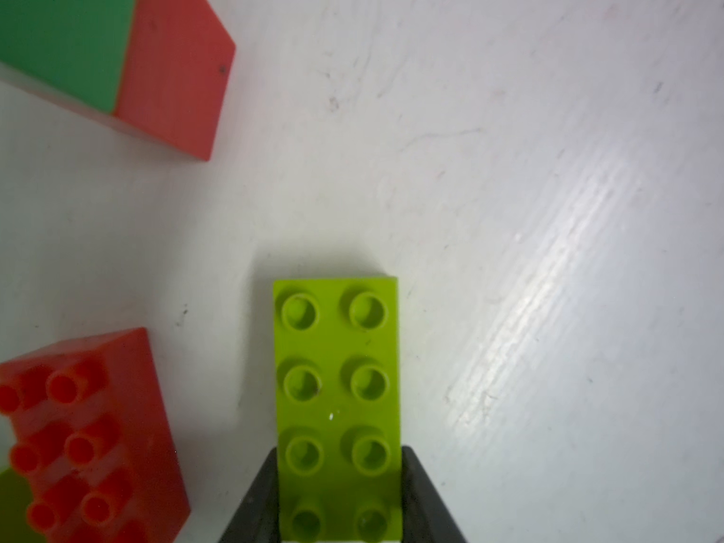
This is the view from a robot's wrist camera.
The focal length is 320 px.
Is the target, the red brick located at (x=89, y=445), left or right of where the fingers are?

left

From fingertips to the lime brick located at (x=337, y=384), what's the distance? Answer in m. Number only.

0.029

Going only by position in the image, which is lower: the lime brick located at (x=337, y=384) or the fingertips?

the fingertips

